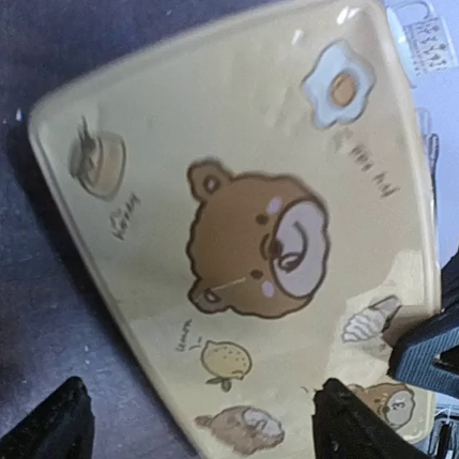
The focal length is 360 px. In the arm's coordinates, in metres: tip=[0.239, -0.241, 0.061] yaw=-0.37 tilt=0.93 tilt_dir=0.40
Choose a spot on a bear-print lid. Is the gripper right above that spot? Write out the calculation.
Bear-print lid: at (236, 172)
Spot straight below the gripper: (101, 359)
Gap right in the picture: about 0.004 m
Gap up in the picture: about 0.065 m
Picture right, in the arm's axes = (cos(yaw), sin(yaw)) = (cos(-0.37), sin(-0.37)) = (0.932, -0.362)
Picture up, in the arm's axes = (-sin(yaw), cos(yaw)) = (0.362, 0.932)
Move = gap right * picture right + gap up * picture up = 0.004 * (0.932, -0.362) + 0.065 * (0.362, 0.932) = (0.027, 0.059) m
Goal = tip + move = (0.239, -0.241) + (0.027, 0.059) = (0.266, -0.182) m
Distance to move = sqrt(0.027^2 + 0.059^2) = 0.065 m
Lined up (within 0.02 m)? 0.065 >= 0.02, so no
